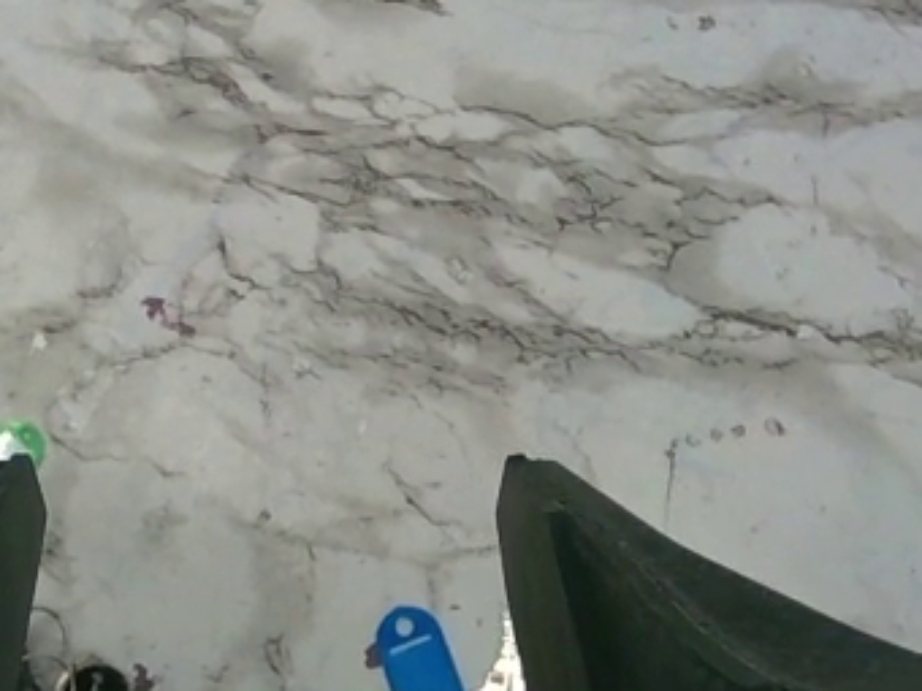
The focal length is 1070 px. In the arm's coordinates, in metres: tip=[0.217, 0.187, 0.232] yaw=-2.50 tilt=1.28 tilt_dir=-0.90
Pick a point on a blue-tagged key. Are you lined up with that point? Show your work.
Blue-tagged key: pixel (416, 654)
Spot straight below the gripper: (372, 670)
Error right in the picture ≈ 0.015 m
Error up in the picture ≈ 0.004 m
Picture right, in the arm's axes = (cos(yaw), sin(yaw)) = (cos(-2.50), sin(-2.50)) = (-0.801, -0.598)
Picture up, in the arm's axes = (-sin(yaw), cos(yaw)) = (0.598, -0.801)
Move = error right × picture right + error up × picture up = 0.015 × (-0.801, -0.598) + 0.004 × (0.598, -0.801) = (-0.010, -0.012) m
Goal = tip + move = (0.217, 0.187) + (-0.010, -0.012) = (0.207, 0.175) m
Distance to move = √((-0.010)² + (-0.012)²) = 0.016 m
Lined up (within 0.02 m)? 0.016 < 0.02, so yes
